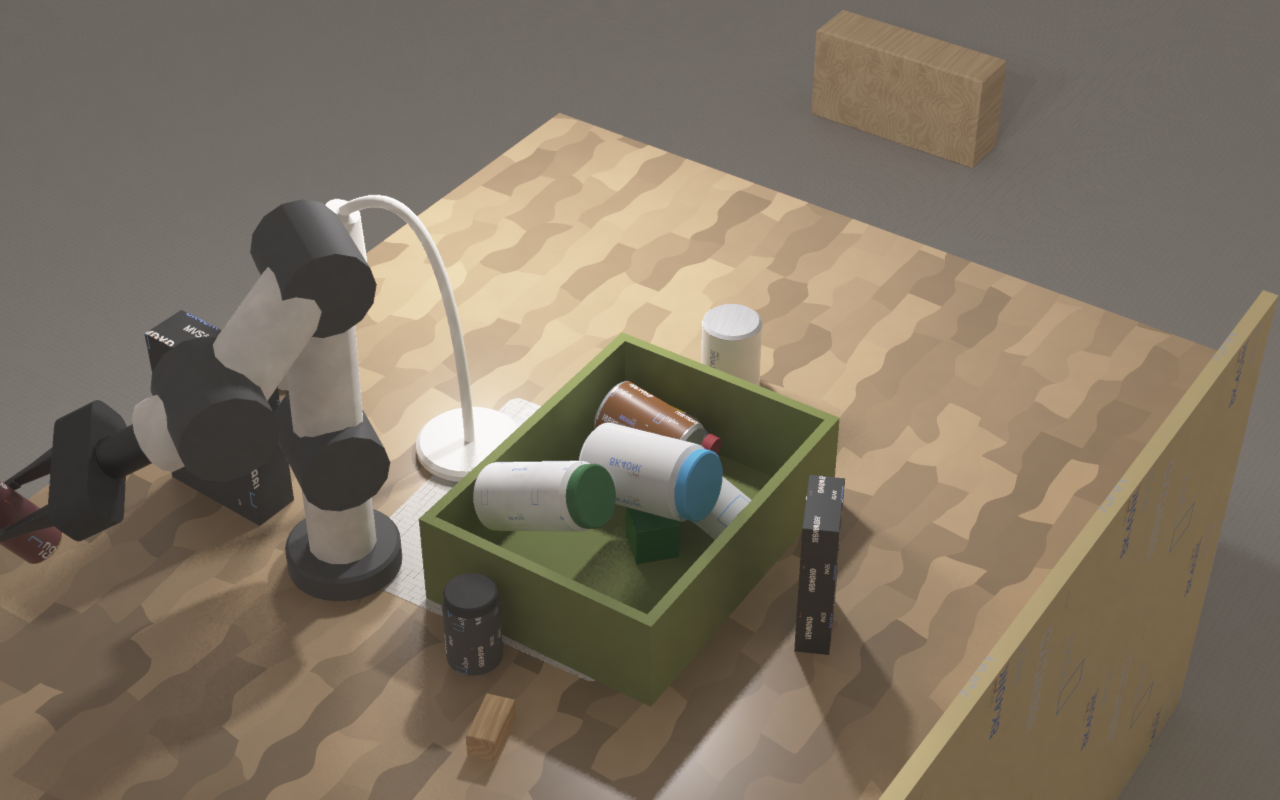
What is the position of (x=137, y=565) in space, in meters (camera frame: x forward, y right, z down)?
(2.307, -0.574, 0.189)

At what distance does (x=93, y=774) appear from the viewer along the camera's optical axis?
2.068m

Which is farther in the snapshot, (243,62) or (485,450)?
(243,62)

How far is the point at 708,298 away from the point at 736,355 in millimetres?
248

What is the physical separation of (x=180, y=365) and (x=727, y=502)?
25.24 inches

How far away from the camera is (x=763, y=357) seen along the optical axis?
8.554 feet

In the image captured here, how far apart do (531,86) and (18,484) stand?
248.3cm

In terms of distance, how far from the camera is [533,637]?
2.189 m

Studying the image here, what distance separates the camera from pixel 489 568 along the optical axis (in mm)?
2166

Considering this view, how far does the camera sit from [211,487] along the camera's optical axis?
93.71 inches

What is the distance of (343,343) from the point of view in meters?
2.081

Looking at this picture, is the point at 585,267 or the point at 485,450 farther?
the point at 585,267

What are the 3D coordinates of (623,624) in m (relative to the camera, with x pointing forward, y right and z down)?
(2.086, -0.017, 0.232)

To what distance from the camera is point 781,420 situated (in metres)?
2.360

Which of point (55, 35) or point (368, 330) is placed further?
point (55, 35)

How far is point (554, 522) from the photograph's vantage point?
216.8cm

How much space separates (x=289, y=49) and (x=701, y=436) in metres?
2.497
